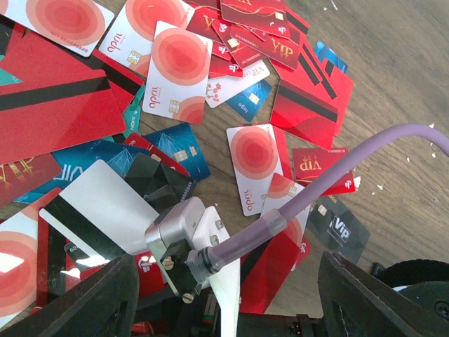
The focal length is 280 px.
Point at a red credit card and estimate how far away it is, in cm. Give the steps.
Location: (135, 140)
Edges: (127, 137), (180, 164)
Size in the image = sqrt((180 - 127)^2 + (164 - 137)^2) = 59 px
Physical size: about 4.8 cm
Distance = focal length * physical size / size in the image = 280 * 4.8 / 59 = 22.8 cm
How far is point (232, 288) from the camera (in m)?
0.144
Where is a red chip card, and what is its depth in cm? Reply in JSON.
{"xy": [265, 15], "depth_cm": 30.0}
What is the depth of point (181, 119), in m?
0.247
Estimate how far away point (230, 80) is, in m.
0.274
